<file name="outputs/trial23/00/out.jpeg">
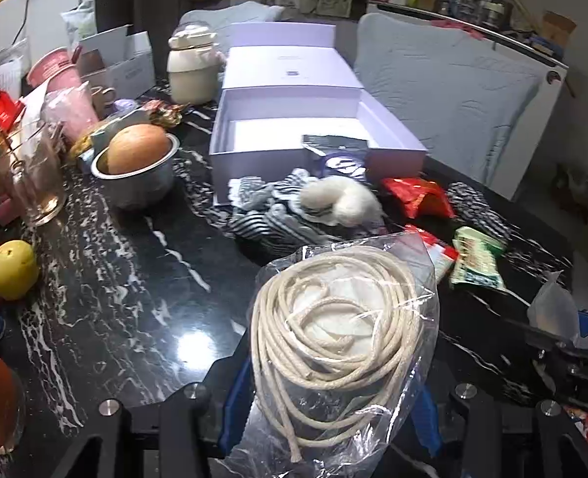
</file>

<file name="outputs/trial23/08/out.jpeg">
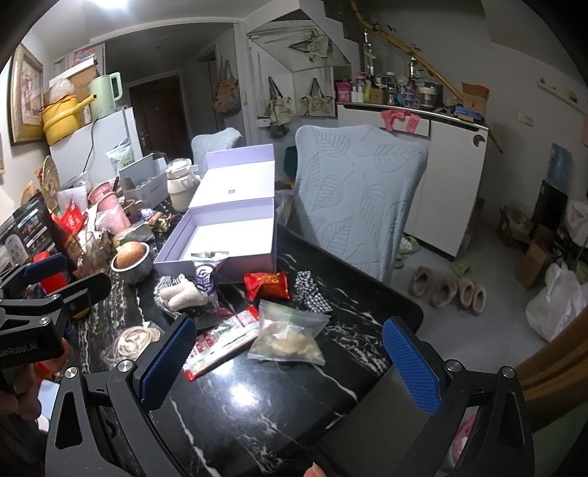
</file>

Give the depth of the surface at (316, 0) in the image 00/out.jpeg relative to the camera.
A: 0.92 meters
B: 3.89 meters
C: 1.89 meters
C
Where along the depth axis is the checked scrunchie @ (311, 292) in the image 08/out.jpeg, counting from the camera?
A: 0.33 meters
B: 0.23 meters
A
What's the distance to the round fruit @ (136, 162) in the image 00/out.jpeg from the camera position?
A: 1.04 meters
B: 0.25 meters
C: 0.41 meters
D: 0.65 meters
B
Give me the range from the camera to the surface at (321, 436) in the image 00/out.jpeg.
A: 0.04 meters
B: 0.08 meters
B
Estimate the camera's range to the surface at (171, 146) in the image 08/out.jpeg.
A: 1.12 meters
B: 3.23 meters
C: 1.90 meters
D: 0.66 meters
B
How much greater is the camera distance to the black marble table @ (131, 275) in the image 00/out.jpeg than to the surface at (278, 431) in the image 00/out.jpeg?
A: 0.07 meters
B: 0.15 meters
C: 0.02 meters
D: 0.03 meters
B
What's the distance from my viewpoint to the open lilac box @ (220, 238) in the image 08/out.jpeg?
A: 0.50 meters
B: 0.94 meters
A
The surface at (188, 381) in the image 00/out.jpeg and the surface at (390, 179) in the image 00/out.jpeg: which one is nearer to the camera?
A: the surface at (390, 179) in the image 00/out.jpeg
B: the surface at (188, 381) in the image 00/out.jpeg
B
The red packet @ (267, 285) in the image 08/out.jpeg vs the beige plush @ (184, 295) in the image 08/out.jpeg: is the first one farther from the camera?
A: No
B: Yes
B
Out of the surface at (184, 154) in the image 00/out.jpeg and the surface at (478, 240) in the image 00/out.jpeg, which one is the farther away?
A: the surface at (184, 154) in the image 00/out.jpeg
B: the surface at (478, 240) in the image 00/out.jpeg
A
